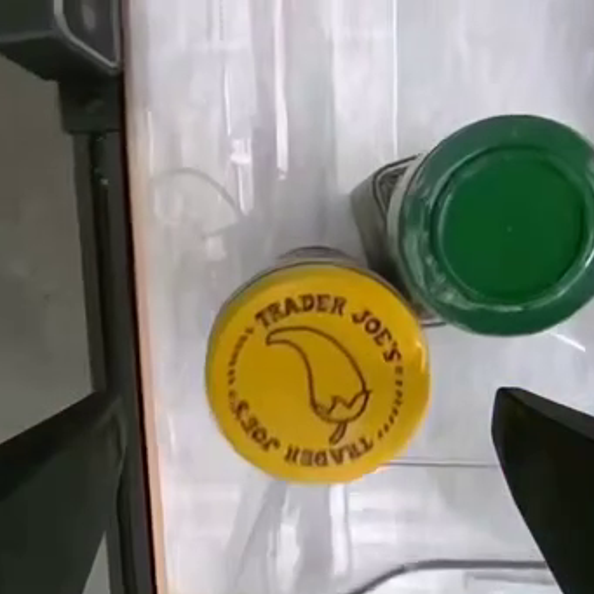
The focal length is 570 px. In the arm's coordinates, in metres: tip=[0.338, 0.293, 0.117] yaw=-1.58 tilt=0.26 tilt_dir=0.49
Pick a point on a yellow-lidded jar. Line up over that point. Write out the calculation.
Yellow-lidded jar: pixel (316, 378)
Spot straight below the gripper: (317, 398)
Gap right in the picture ~ 0.000 m
Gap up in the picture ~ 0.004 m
Picture right, in the arm's axes = (cos(yaw), sin(yaw)) = (cos(-1.58), sin(-1.58)) = (-0.009, -1.000)
Picture up, in the arm's axes = (-sin(yaw), cos(yaw)) = (1.000, -0.009)
Move = gap right * picture right + gap up * picture up = 0.000 * (-0.009, -1.000) + 0.004 * (1.000, -0.009) = (0.004, 0.000) m
Goal = tip + move = (0.338, 0.293) + (0.004, 0.000) = (0.342, 0.293) m
Length of the move = sqrt(0.004**2 + 0.000**2) = 0.004 m
Already lined up (within 0.02 m)? 0.004 < 0.02, so yes
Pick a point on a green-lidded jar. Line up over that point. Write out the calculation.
Green-lidded jar: pixel (513, 220)
Spot straight below the gripper: (317, 398)
Gap right in the picture ~ 0.038 m
Gap up in the picture ~ 0.037 m
Picture right, in the arm's axes = (cos(yaw), sin(yaw)) = (cos(-1.58), sin(-1.58)) = (-0.009, -1.000)
Picture up, in the arm's axes = (-sin(yaw), cos(yaw)) = (1.000, -0.009)
Move = gap right * picture right + gap up * picture up = 0.038 * (-0.009, -1.000) + 0.037 * (1.000, -0.009) = (0.037, -0.038) m
Goal = tip + move = (0.338, 0.293) + (0.037, -0.038) = (0.375, 0.255) m
Length of the move = sqrt(0.037**2 + (-0.038)**2) = 0.053 m
Already lined up (within 0.02 m)? 0.053 >= 0.02, so no
